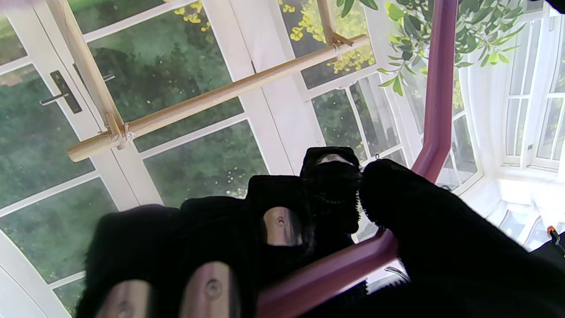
**Question:** Measure how far the spot at x=18, y=66 and the spot at x=113, y=30 are from each other. Report lengths in cm. No need to be exact.
**Answer:** That's roughly 17 cm.

**Question:** Measure how far the spot at x=416, y=81 and the spot at x=199, y=104 are from each other. Report lengths in cm. No need to be exact.
**Answer:** That's roughly 53 cm.

**Question:** Measure how far the spot at x=300, y=120 and the spot at x=385, y=15 are from each other. Report lengths in cm. No need to be exact.
**Answer:** That's roughly 29 cm.

**Question:** How much farther away does the spot at x=416, y=81 sit than the spot at x=199, y=104 (cm)? No need to be exact.
**Answer:** It's 31 cm farther away.

**Question:** What's the camera's distance to the spot at x=113, y=30 (cm)? No need to be exact.
**Answer:** 41 cm from the camera.

